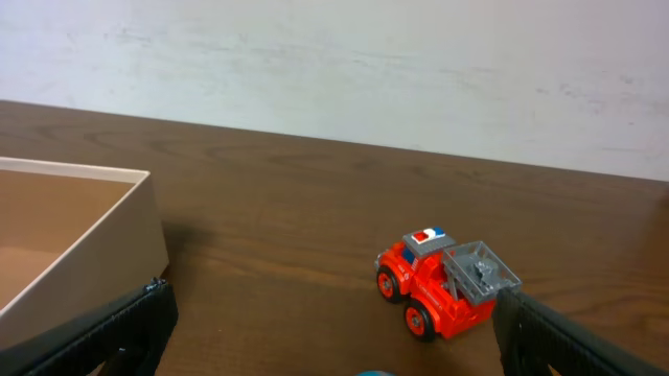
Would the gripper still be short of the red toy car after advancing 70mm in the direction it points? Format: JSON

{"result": true}

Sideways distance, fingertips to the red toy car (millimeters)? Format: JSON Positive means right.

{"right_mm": 88}

